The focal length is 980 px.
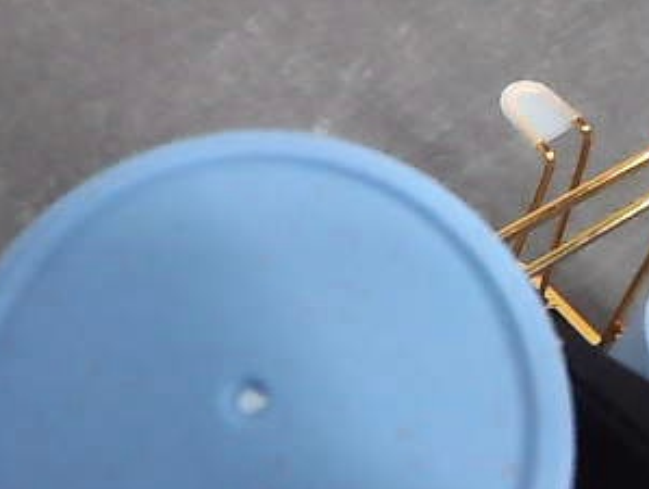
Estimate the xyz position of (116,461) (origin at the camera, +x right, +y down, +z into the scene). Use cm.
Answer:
(-1.8, 1.9, 8.7)

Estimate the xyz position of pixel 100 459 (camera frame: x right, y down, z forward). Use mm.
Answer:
(-19, 19, 87)

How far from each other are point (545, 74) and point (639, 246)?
0.112 meters

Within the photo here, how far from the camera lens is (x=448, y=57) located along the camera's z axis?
54.0 cm

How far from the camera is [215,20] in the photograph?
555 millimetres

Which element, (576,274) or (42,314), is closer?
(42,314)

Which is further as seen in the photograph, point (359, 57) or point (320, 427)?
point (359, 57)

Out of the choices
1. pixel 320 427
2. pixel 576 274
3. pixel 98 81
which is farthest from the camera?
pixel 98 81

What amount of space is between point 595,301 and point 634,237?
4.1cm

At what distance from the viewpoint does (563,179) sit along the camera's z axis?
0.494 m

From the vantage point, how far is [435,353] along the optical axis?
0.303 feet

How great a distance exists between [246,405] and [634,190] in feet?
1.429

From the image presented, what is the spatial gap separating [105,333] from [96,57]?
1.559 feet

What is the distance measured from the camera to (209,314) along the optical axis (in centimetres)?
9.3

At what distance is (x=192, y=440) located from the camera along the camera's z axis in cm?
8.8

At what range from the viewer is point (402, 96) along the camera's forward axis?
1.722ft

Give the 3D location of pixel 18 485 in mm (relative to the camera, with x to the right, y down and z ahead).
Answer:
(-26, 21, 86)

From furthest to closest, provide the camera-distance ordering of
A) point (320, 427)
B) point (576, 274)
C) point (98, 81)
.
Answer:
point (98, 81) → point (576, 274) → point (320, 427)

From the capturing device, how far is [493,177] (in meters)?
0.497

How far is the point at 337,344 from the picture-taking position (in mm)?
92

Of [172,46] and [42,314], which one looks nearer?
[42,314]
